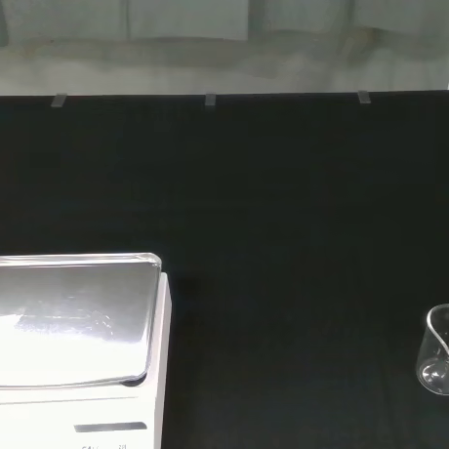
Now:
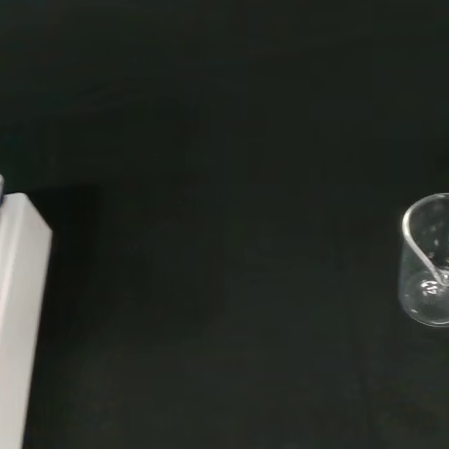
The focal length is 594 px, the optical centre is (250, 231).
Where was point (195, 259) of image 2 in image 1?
[274, 333]
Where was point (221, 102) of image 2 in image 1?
[287, 231]
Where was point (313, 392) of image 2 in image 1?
[360, 427]
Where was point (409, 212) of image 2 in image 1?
[430, 311]
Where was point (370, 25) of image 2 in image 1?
[391, 194]
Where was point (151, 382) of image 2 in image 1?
[247, 409]
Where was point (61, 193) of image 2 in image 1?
[174, 278]
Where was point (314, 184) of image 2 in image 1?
[356, 294]
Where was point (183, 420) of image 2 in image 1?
[270, 435]
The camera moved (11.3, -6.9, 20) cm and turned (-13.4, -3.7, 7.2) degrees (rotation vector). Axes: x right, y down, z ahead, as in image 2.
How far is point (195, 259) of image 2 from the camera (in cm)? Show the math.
Same point in image 1: (274, 333)
Lens distortion: small
With the camera's turn undone = (274, 333) rotated by (13.4, 3.7, -7.2) degrees = (316, 187)
Shift in x = 316 - 195 = 121 px
Pixels from centre = 316 - 250 = 66 px
Depth = (focal length * move right - pixels from centre * move ahead) / shift = (594 * 11.3 - 66 * 20) / 121 = (6712.2 - 1320) / 121 = 5392.2 / 121 = 44.6 cm
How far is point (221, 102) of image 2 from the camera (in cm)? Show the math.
Same point in image 1: (287, 231)
Lens distortion: small
With the camera's turn undone = (287, 231) rotated by (13.4, 3.7, -7.2) degrees = (318, 82)
Shift in x = 318 - 221 = 97 px
Pixels from centre = 318 - 250 = 68 px
Depth = (focal length * move right - pixels from centre * move ahead) / shift = (594 * 11.3 - 68 * 20) / 97 = (6712.2 - 1360) / 97 = 5352.2 / 97 = 55.2 cm
